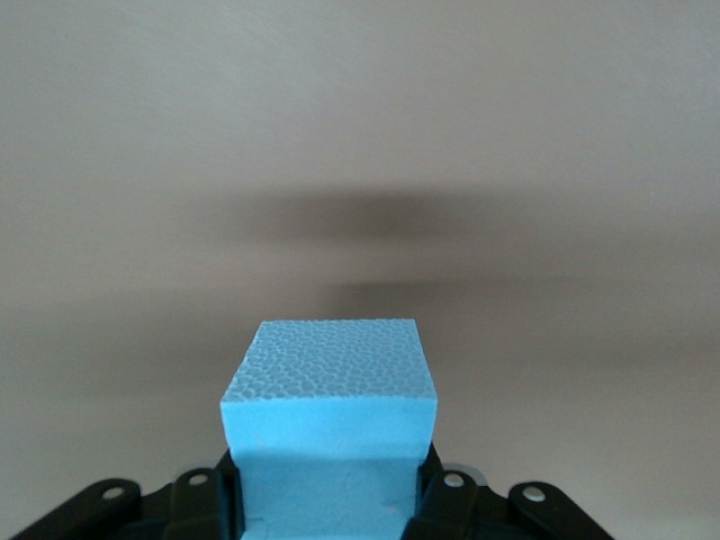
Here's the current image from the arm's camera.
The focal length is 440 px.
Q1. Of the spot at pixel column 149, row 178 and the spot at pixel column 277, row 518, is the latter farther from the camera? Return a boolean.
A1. false

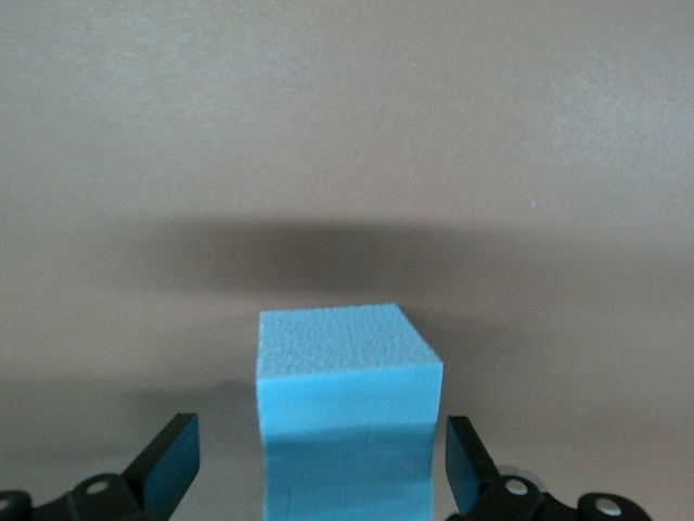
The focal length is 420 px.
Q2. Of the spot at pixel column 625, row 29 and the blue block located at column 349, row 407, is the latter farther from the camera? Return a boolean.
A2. false

